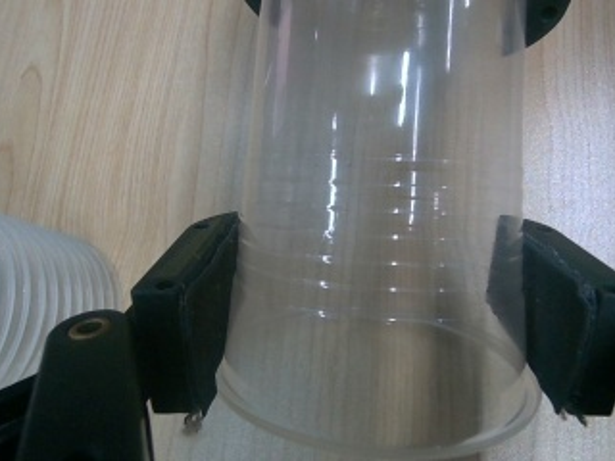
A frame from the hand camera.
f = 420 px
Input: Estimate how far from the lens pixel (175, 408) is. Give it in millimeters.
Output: Approximately 75 millimeters.
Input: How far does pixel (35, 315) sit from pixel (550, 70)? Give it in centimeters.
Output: About 18.7 centimeters.
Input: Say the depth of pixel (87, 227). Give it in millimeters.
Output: That's 179 millimeters.
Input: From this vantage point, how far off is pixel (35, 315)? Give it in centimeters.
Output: It's 13.0 centimeters away.
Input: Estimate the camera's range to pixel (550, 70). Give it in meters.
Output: Depth: 0.141 meters.
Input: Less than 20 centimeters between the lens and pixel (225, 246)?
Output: Yes
